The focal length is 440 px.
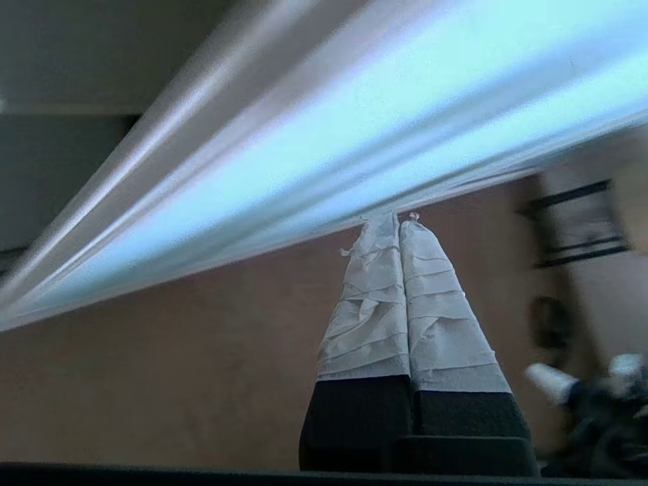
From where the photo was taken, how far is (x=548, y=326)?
2051 mm

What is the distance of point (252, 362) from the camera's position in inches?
38.27

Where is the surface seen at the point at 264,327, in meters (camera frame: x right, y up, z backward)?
(-0.134, -0.192, -1.015)

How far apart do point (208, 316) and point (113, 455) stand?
0.294 metres

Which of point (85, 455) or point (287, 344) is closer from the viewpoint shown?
point (85, 455)

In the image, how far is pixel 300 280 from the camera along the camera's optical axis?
111.7cm

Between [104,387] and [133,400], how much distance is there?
5.5 cm

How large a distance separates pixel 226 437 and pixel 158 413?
151mm

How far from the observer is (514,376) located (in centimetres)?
172.1

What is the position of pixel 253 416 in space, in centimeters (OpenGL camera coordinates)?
(-14.8, -37.0, -93.8)

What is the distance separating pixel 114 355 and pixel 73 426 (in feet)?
0.406

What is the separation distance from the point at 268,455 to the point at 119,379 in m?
0.356

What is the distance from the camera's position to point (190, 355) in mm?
887

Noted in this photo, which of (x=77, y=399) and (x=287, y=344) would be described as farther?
(x=287, y=344)

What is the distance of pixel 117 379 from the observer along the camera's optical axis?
0.790m

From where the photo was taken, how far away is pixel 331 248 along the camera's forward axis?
1.217 m

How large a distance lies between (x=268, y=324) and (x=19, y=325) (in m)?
0.468

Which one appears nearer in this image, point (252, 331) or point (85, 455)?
point (85, 455)

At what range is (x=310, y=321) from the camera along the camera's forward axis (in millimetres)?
1105

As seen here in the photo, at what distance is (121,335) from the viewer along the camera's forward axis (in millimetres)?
814

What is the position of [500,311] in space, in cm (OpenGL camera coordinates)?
(73.8, -28.5, -177.7)
